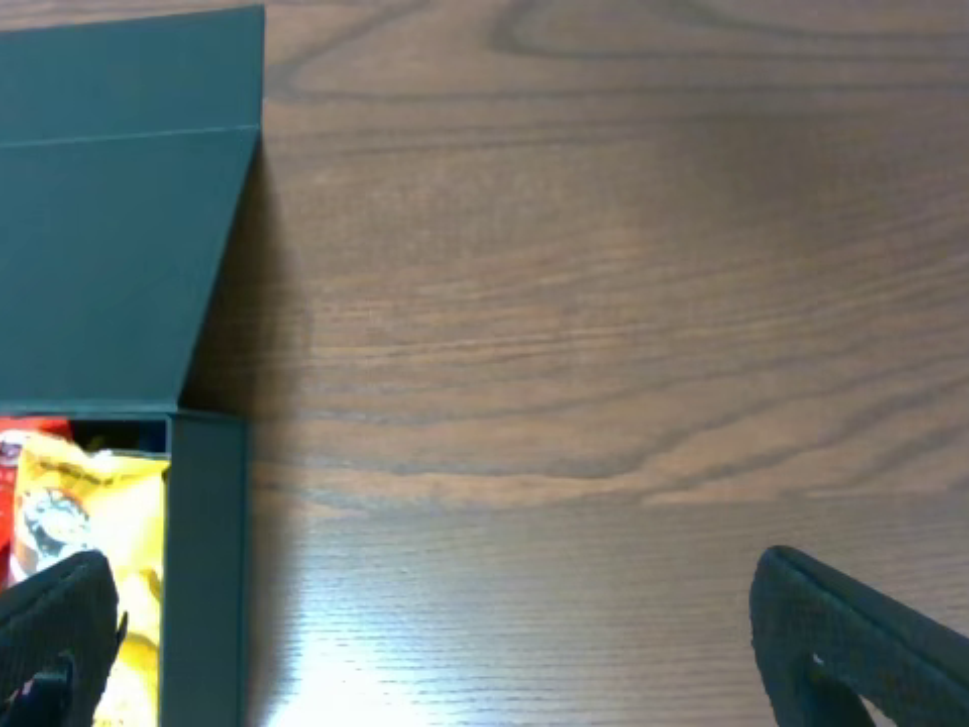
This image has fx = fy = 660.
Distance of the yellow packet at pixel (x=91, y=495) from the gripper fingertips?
It measures 23 centimetres.
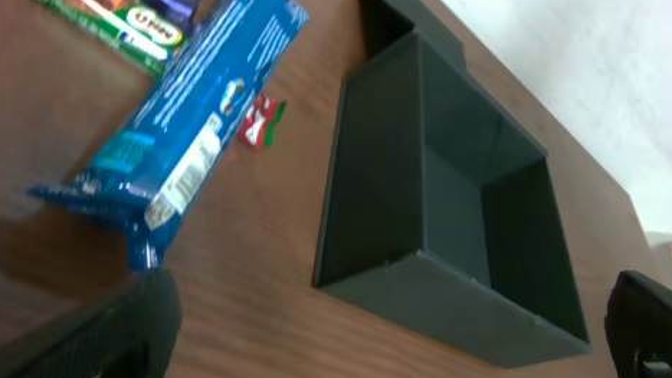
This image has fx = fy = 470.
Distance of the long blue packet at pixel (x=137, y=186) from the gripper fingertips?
It measures 13 centimetres.
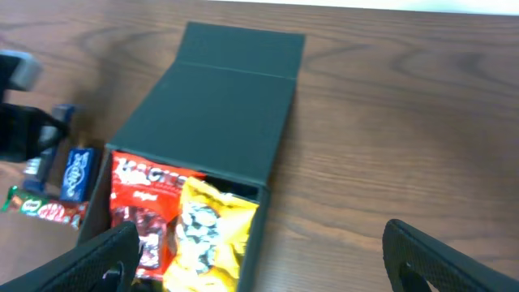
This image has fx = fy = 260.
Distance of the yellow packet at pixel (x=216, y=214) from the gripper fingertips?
It measures 19 centimetres.
